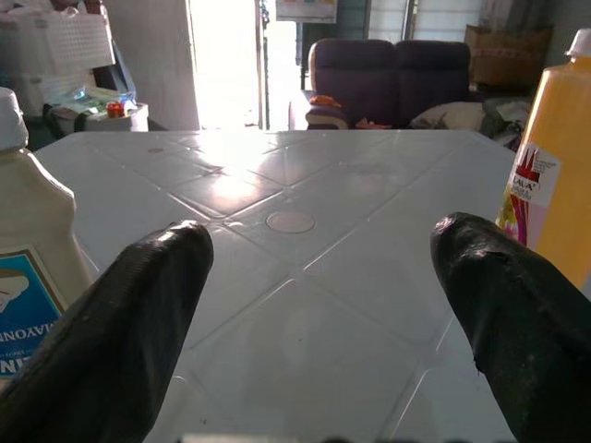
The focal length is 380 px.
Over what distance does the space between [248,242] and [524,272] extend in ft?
0.941

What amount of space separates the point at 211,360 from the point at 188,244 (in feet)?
0.498

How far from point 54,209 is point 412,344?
20.1 cm

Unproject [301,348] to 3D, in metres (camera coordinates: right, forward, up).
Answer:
(0.002, 0.226, -0.077)

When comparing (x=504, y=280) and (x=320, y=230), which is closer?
(x=504, y=280)

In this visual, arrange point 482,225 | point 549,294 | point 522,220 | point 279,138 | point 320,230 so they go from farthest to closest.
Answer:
point 279,138
point 320,230
point 522,220
point 482,225
point 549,294

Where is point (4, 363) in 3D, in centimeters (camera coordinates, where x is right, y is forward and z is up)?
(-12.4, 15.8, -6.0)

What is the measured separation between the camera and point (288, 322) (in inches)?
9.69

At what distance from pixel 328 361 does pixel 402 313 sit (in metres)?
0.066

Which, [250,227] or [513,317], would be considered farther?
[250,227]

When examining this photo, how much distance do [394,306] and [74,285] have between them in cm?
19.3

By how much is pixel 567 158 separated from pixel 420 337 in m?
0.129

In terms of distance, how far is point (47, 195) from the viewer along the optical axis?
0.489 ft

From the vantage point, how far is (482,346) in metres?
0.079

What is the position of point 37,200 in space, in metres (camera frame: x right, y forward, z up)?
(-0.103, 0.146, 0.008)

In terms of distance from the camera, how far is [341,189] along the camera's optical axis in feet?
1.503

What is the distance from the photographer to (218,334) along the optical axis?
236mm

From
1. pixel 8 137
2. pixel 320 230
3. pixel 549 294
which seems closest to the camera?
pixel 549 294

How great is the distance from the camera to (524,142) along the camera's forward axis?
214 mm

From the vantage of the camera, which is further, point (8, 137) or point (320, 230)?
point (320, 230)

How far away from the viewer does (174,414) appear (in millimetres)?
186

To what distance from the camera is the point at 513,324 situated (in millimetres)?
68

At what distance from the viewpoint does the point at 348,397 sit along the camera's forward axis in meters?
0.196
